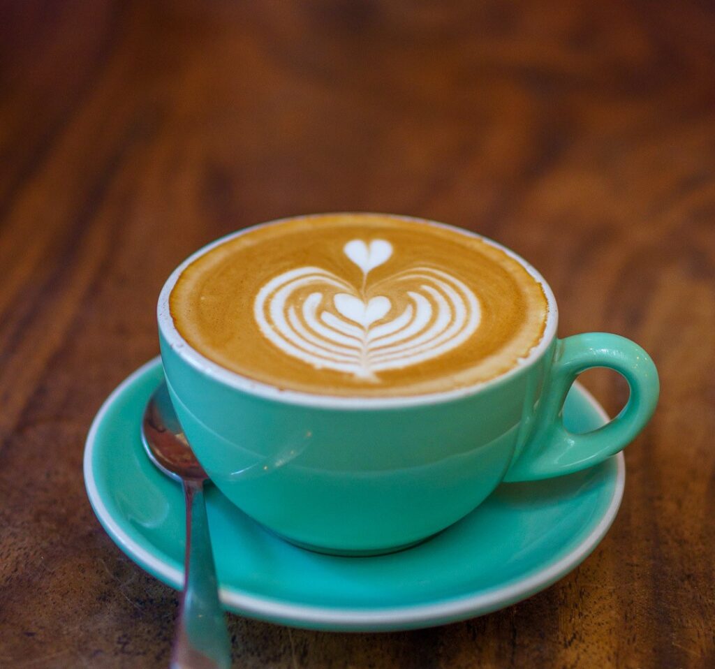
Prompt: Could a parallel gripper set to 200 millimetres close around the coffee drink in cup at pixel [379, 374]? Return a boolean.
Response: true

Prompt: wondering how long the teal saucer is
Reply in plain English.
Response: I make the teal saucer about 138 millimetres.

Prompt: How long is the coffee drink in cup at pixel [379, 374] in reality? Reply in plain English.
Response: Approximately 136 millimetres.

Prompt: longest dimension the ceramic cup at pixel [394, 438]
Reply in plain English.
Response: Looks like 121 millimetres.

